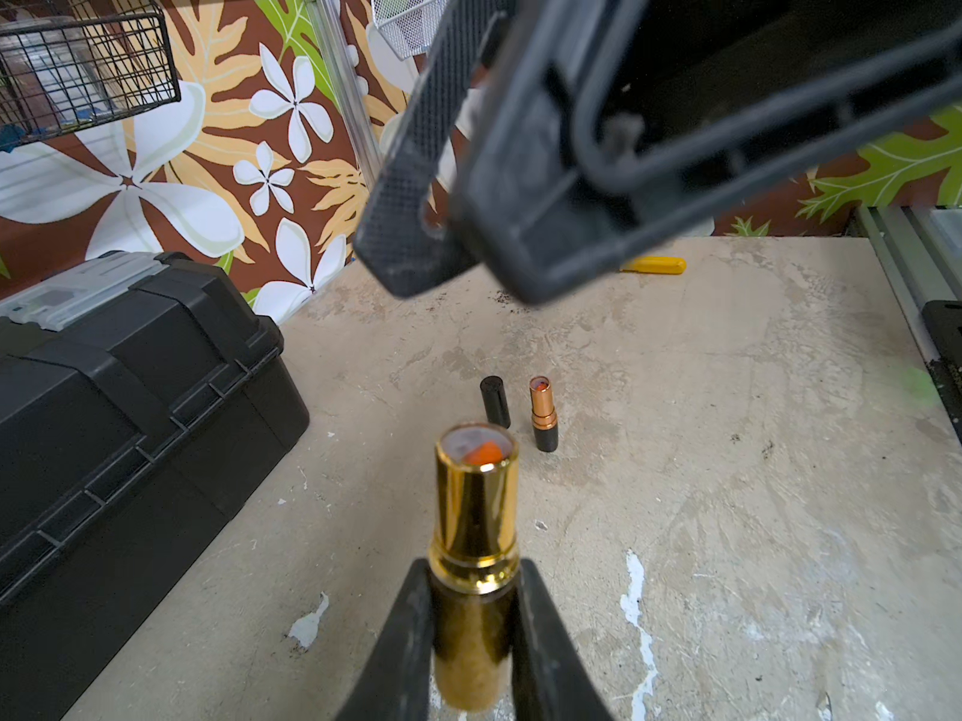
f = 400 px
| the small black cylinder at 490,386 lateral side vs the fingertips | Right. |
| the toolbox at 93,439 L/R of the jaws | Left. |
| offset to the gold lipstick at 474,554, gripper frame | 0.0 centimeters to the left, then 2.0 centimeters up, then 0.9 centimeters back. |
| fingertip advance needed to reach the toolbox at 93,439 | 14.1 centimeters. |
| depth to the small black cylinder at 490,386 | 34.0 centimeters. |
